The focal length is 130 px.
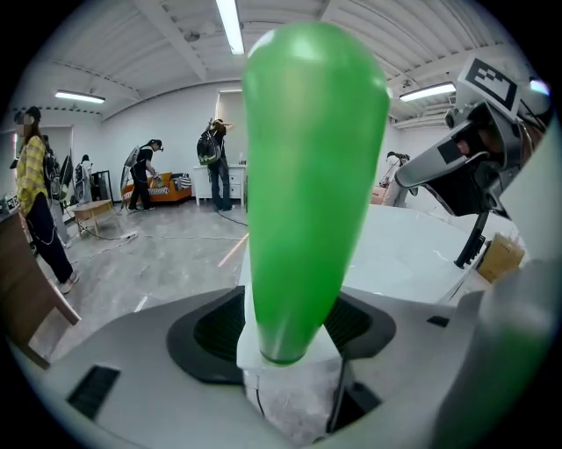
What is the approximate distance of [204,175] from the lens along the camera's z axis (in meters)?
2.202

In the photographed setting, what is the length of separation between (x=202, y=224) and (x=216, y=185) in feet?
2.598

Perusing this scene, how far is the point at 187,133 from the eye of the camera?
2211mm

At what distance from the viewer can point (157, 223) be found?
150.0 cm

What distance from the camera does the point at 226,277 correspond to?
858 mm

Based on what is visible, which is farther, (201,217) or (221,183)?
(221,183)

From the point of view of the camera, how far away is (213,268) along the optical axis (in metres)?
0.920

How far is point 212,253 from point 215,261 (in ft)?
0.441

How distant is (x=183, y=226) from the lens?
150.4cm

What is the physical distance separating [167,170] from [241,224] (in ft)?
8.428

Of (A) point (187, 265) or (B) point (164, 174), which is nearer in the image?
(A) point (187, 265)

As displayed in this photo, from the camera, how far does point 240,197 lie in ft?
8.026

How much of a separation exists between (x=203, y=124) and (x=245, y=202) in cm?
198.7

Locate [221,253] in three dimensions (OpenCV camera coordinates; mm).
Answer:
(-533, 272, 1102)

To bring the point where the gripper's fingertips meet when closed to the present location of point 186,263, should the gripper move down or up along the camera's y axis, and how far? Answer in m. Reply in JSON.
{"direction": "down", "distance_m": 0.275}

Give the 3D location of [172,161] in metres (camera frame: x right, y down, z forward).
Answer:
(-2.491, -1.407, 2.361)

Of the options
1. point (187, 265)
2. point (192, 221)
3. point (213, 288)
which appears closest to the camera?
point (213, 288)

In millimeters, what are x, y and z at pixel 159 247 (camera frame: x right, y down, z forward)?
(-1223, 245, 1038)

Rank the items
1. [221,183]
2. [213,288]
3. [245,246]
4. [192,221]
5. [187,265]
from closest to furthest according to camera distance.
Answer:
1. [213,288]
2. [187,265]
3. [245,246]
4. [192,221]
5. [221,183]

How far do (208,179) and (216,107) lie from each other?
165.5 cm

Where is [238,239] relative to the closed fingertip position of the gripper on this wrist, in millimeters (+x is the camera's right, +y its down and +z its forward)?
(-463, 120, 1236)

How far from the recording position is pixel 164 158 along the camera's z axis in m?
2.287

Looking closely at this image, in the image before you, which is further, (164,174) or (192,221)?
(164,174)

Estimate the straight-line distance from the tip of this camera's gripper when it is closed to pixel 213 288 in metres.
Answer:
0.860

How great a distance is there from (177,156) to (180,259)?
2.721 meters

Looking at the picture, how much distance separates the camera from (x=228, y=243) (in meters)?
1.266
